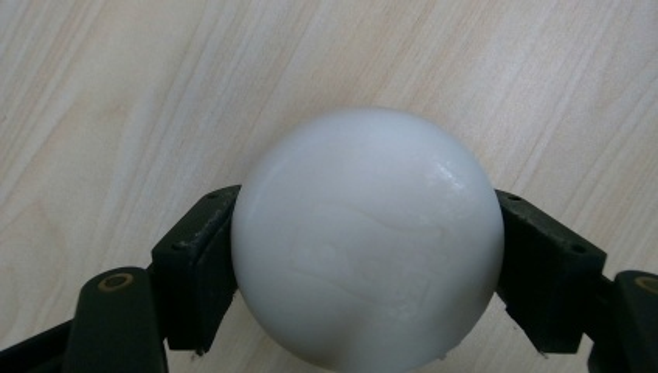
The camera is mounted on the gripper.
pixel [548, 44] distance from viewpoint - 0.133 meters.
d(pixel [484, 39], pixel [216, 17]) - 0.107 meters.
pixel [450, 148] depth (from camera) - 0.076 meters.
line length pixel [390, 334] to pixel [450, 148] - 0.044 meters.
distance camera to pixel [390, 334] - 0.074 meters.
pixel [281, 196] range from camera - 0.073 meters.
pixel [484, 39] depth (from camera) - 0.133 meters.
